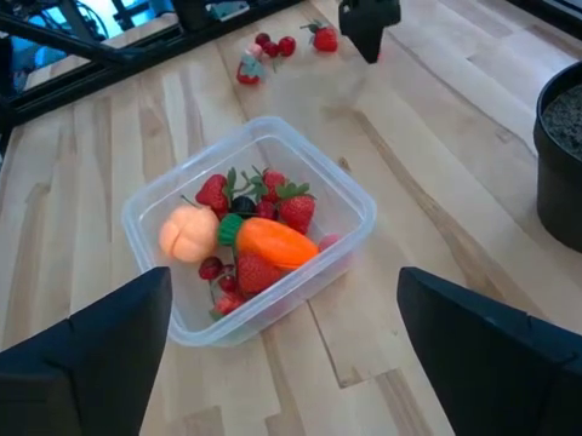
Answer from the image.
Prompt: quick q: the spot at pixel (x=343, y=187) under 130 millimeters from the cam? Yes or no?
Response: No

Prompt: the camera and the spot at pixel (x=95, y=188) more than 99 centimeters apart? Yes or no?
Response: No

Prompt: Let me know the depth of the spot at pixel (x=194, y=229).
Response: 33.6 centimeters

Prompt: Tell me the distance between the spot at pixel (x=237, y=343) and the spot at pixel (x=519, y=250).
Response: 22.5 centimeters

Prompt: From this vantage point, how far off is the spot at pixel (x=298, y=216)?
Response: 34.4 centimeters

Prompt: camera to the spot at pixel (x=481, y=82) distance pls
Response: 42.7 centimeters

